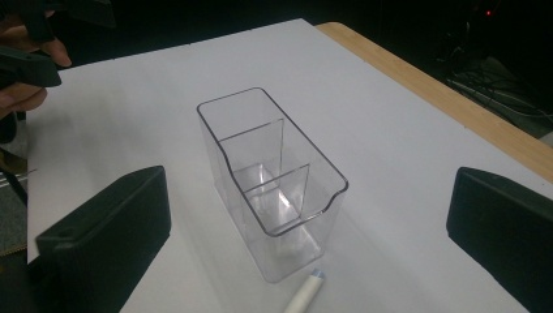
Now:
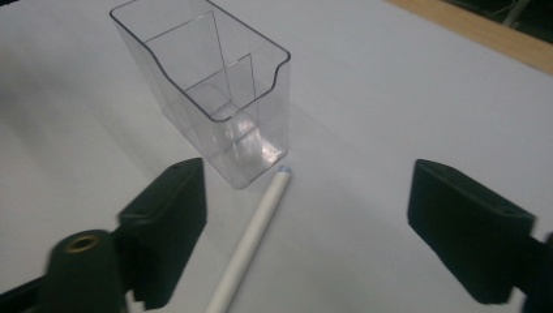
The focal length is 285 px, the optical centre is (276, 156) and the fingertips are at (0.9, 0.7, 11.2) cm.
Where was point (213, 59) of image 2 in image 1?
[272, 150]
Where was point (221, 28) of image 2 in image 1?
[286, 134]
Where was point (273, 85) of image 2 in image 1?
[326, 207]
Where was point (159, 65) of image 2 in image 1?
[228, 166]
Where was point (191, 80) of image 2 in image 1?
[249, 159]
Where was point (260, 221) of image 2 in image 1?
out of view
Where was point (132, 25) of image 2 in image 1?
[212, 122]
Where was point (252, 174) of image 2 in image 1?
[286, 270]
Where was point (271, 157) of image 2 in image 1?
[308, 257]
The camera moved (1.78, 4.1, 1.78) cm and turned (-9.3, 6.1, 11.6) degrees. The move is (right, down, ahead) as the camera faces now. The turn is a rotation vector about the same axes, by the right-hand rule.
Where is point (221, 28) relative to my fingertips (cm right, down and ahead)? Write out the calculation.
In image 1: (286, 134)
Lens distortion: small
Without the rotation = (286, 134) rotated by (9.3, -6.1, -11.6) degrees = (246, 88)
Shift in y = 88 - 28 = 60 px
Pixels from centre = 88 - 156 = -68 px
Depth = (focal length · move down - pixels from centre · move ahead) / shift = (285 · 4.1 - (-68) · 1.78) / 60 = (1168.5 - (-121.04)) / 60 = 1289.54 / 60 = 21.5 cm
Right of the camera ≈ -4.2 cm
Down from the camera ≈ -9.8 cm
From the fingertips = (right, down, depth) - fingertips = (-4.2, -9.8, 21.5) - (0.9, 0.7, 11.2) = (-5.1, -10.5, 10.3) cm
Between the fingers? no
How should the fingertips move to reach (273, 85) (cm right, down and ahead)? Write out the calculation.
In image 1: (326, 207)
Lens distortion: small
Without the rotation = (326, 207) rotated by (9.3, -6.1, -11.6) degrees = (299, 152)
Shift in y = 152 - 85 = 67 px
Pixels from centre = 152 - 156 = -4 px
Depth = (focal length · move down - pixels from centre · move ahead) / shift = (285 · 4.1 - (-4) · 1.78) / 67 = (1168.5 - (-7.12)) / 67 = 1175.62 / 67 = 17.5 cm
Right of the camera = (x - centre x) · depth / focal length = (273 - 276) · 17.5 / 285 = -0.2 cm
Down from the camera = (y - centre y) · depth / focal length = (85 - 156) · 17.5 / 285 = -4.4 cm
From the fingertips = (right, down, depth) - fingertips = (-0.2, -4.4, 17.5) - (0.9, 0.7, 11.2) = (-1.1, -5.1, 6.3) cm
Between the fingers? no
